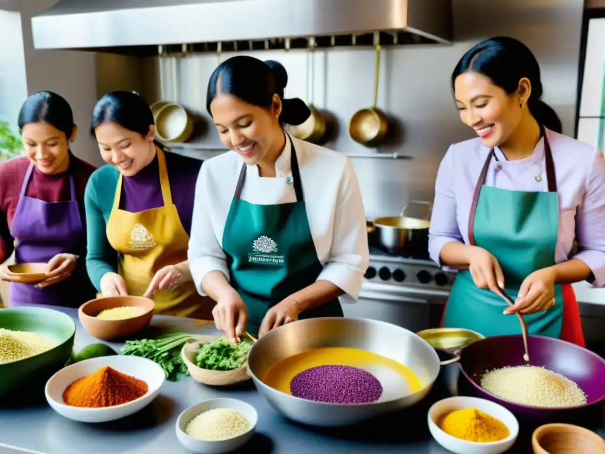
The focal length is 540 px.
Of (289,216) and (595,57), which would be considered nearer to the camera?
(289,216)

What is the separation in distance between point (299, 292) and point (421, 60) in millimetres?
1971

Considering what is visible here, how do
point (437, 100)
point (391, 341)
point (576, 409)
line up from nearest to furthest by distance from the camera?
point (576, 409), point (391, 341), point (437, 100)

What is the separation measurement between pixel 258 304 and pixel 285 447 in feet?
2.25

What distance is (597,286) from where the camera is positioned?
1655 mm

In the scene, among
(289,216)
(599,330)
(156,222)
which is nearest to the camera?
(289,216)

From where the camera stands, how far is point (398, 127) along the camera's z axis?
3105 millimetres

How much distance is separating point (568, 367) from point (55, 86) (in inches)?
117

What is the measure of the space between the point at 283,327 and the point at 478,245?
2.58ft

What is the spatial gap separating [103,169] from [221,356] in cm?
102

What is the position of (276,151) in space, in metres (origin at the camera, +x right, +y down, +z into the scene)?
(-0.08, -0.23, 1.62)

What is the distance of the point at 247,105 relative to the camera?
1401mm

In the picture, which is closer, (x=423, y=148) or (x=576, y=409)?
(x=576, y=409)

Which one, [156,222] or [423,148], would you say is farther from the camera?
[423,148]

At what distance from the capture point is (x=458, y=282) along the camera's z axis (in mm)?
1851

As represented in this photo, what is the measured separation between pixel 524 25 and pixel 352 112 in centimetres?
101

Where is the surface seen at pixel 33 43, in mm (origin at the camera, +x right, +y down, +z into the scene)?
(-1447, -987, 2910)

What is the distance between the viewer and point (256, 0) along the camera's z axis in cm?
213

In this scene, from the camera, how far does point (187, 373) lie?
4.25 ft

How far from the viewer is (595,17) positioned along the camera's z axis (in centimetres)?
276

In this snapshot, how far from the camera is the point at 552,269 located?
150 centimetres

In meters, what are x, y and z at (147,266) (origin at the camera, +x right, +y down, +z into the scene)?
(-0.55, 0.14, 1.92)

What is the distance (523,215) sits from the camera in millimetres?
1664
